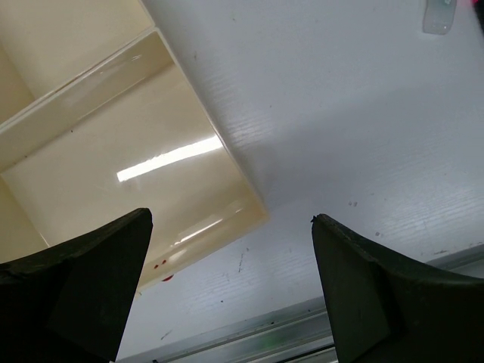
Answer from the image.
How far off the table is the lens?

about 29.6cm

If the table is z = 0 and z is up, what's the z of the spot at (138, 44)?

about 7.2cm

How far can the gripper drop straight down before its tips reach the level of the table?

about 14.9cm

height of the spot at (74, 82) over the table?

about 7.3cm

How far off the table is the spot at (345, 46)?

about 0.0cm

